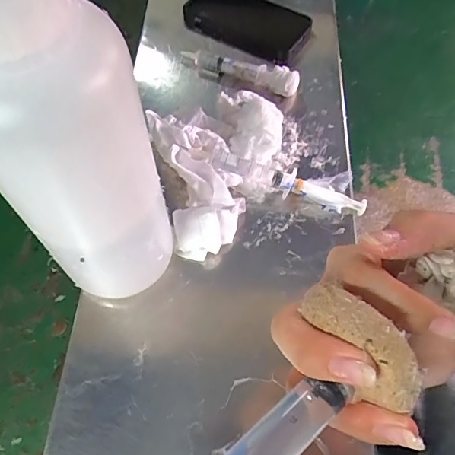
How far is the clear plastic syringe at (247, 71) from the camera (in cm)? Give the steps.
Opposite edges: (181, 51), (297, 89)
Real size ~ 13.4 cm
Size in pixels = sqrt((297 - 181)**2 + (89 - 51)**2) = 122 px
Focal length ~ 440 px
Depth = focal length * real size / size in pixels = 440 * 13.4 / 122 = 48.3 cm
